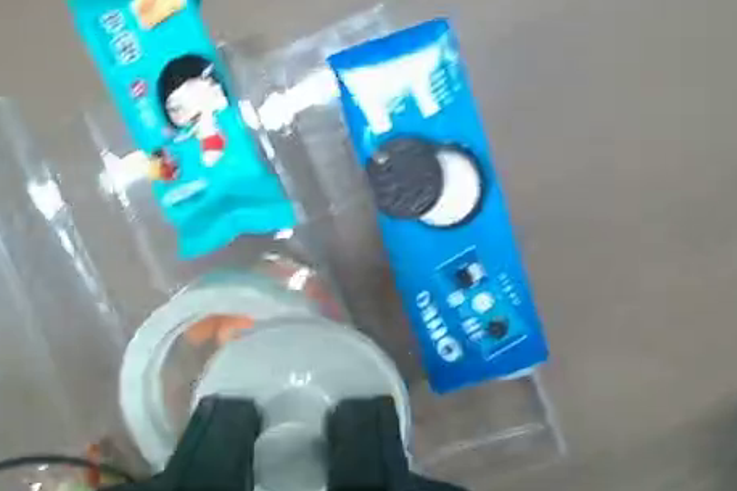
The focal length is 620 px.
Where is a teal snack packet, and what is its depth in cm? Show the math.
Location: (144, 31)
Edges: (130, 130), (231, 89)
Apparent size = √((231 − 130)² + (130 − 89)²) = 109 px
Real size ≈ 4.6 cm
Distance = focal length × real size / apparent size = 620 × 4.6 / 109 = 26.2 cm
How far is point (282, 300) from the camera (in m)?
0.22
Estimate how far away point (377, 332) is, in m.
0.39
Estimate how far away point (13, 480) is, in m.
0.41
